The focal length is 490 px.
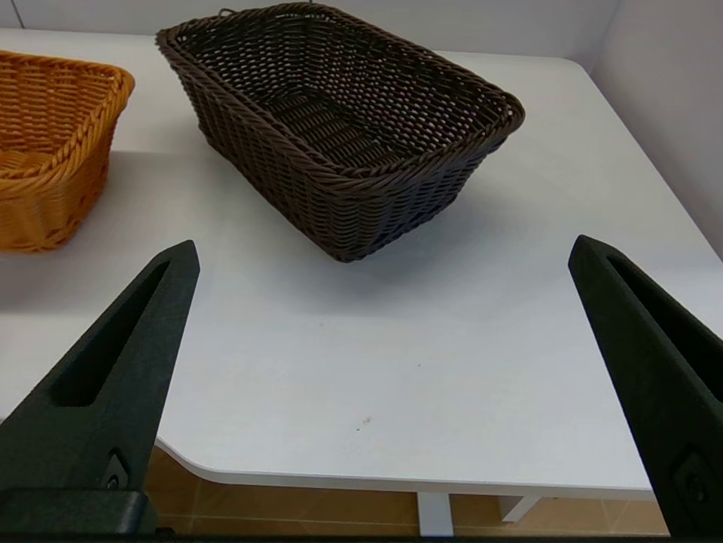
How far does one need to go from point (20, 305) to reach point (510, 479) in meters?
0.331

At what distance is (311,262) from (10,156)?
30.3cm

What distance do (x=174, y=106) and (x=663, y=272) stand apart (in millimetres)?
506

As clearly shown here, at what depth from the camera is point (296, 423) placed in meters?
0.276

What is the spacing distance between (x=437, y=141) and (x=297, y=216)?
0.515ft

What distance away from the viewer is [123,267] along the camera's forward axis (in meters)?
0.354

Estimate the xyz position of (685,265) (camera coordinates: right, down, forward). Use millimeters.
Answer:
(260, -4, 402)

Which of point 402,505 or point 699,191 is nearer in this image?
point 699,191

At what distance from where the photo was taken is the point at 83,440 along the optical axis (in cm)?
6.7

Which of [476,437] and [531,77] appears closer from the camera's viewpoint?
[476,437]

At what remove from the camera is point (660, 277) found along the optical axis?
39.0cm

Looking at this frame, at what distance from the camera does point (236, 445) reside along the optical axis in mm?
264

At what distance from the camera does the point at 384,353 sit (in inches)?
12.45

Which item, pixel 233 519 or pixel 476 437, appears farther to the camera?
pixel 233 519

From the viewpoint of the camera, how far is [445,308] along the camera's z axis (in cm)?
34.9

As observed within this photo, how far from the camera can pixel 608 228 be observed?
1.414ft

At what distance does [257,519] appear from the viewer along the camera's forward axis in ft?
2.723

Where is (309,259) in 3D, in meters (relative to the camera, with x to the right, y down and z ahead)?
(-0.041, -0.010, 0.376)

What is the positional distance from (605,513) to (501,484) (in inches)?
31.02

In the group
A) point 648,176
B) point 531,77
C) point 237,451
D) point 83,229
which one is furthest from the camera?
point 531,77

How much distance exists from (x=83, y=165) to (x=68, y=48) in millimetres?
415

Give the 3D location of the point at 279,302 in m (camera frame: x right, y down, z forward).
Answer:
(-0.058, 0.022, 0.342)

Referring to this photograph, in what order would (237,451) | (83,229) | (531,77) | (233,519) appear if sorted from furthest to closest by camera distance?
(233,519)
(531,77)
(83,229)
(237,451)
